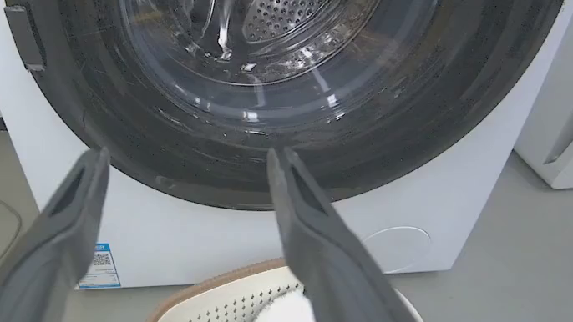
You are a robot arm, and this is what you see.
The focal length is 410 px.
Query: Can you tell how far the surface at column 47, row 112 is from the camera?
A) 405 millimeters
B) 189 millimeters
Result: A
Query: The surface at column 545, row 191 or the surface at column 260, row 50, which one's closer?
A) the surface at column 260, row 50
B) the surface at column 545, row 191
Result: A
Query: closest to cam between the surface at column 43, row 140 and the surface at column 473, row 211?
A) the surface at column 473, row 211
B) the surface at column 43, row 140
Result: B
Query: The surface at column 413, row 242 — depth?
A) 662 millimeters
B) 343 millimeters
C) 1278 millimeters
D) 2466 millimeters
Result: A
